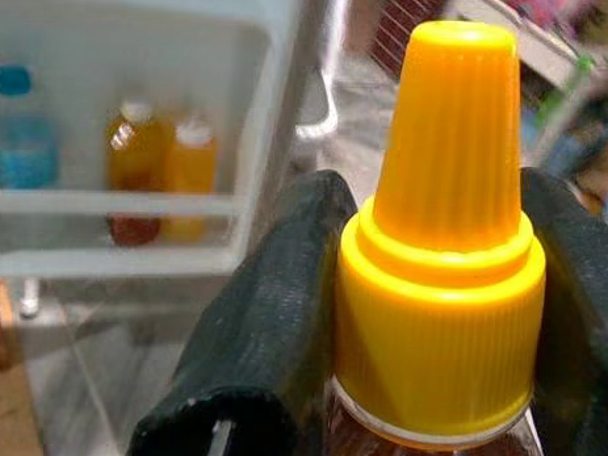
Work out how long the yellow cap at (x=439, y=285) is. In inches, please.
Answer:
It measures roughly 2 in.
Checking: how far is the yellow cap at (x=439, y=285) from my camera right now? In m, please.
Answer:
That's 0.06 m.
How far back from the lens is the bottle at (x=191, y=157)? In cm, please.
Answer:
Approximately 56 cm.
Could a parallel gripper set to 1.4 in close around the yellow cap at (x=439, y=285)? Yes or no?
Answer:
Yes
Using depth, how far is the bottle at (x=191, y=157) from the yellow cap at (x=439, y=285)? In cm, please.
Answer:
Approximately 54 cm.
